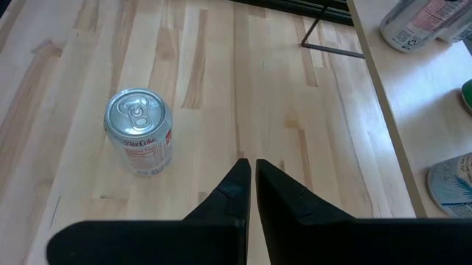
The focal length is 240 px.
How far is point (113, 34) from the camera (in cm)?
40.4
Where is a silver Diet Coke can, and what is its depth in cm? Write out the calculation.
Position in the image: (138, 115)
Edges: (106, 131), (171, 131)
Size in pixels = 171 - 106 = 65 px
Actual size ~ 5.8 cm
Depth = focal length * actual size / size in pixels = 240 * 5.8 / 65 = 21.4 cm
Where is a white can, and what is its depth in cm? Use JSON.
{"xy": [418, 18], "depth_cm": 29.6}
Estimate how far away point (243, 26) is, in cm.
48.8
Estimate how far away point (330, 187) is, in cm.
37.4
